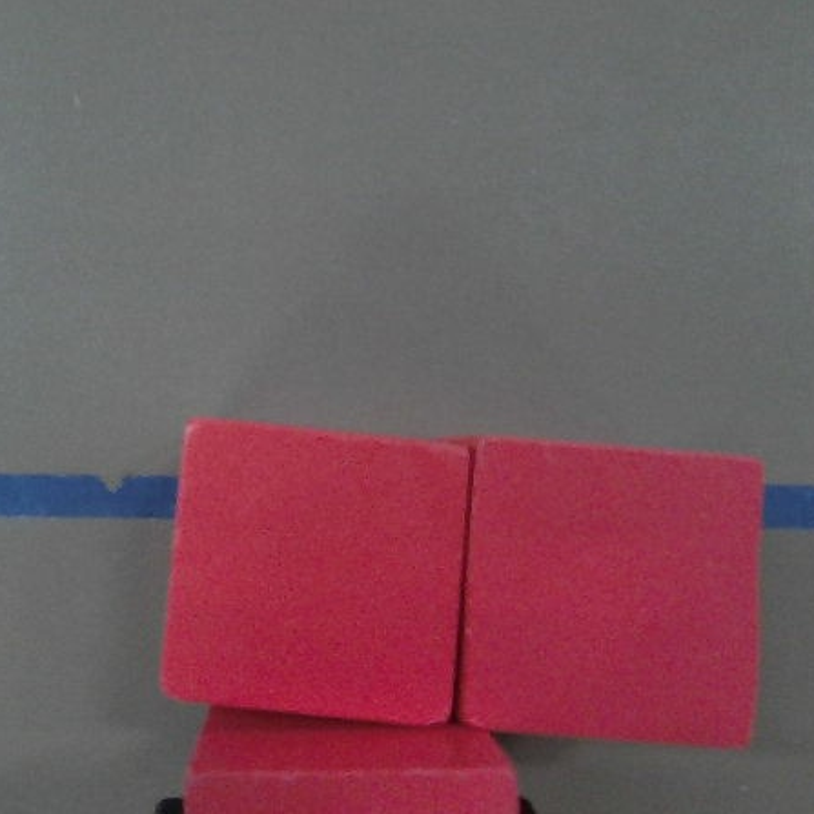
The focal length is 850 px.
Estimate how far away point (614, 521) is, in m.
0.149
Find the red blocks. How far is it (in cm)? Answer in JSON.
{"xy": [321, 567], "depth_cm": 14.8}
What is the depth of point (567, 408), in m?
0.198
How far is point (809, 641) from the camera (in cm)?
19.3
